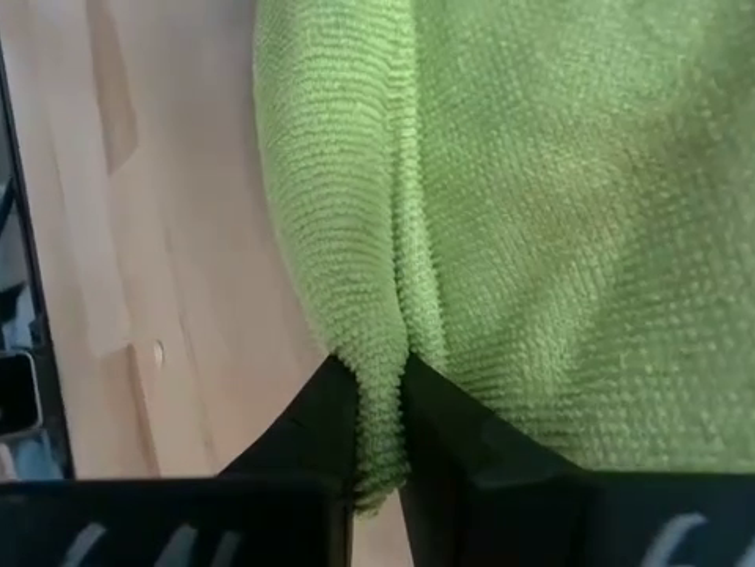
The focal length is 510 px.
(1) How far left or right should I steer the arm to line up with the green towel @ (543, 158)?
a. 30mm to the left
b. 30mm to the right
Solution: b.
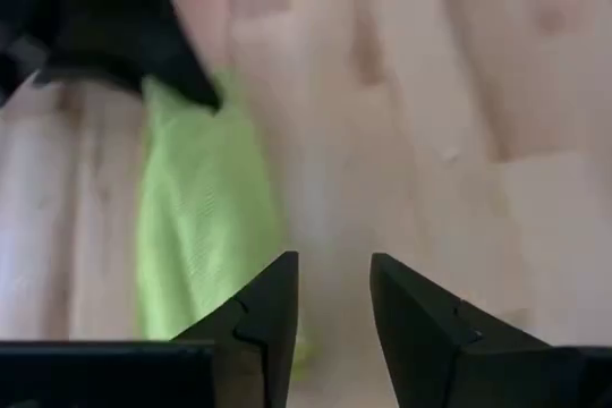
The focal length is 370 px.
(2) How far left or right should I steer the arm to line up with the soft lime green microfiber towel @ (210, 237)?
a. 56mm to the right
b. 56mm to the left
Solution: b.
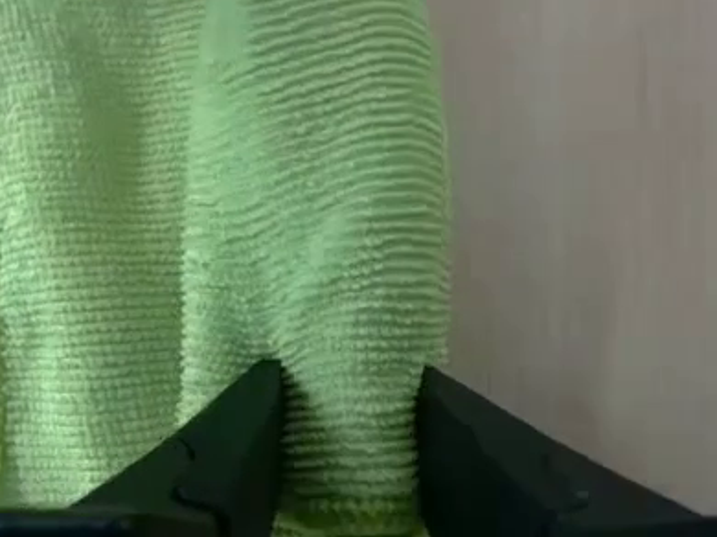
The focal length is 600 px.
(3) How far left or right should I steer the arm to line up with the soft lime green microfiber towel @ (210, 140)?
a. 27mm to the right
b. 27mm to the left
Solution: b.
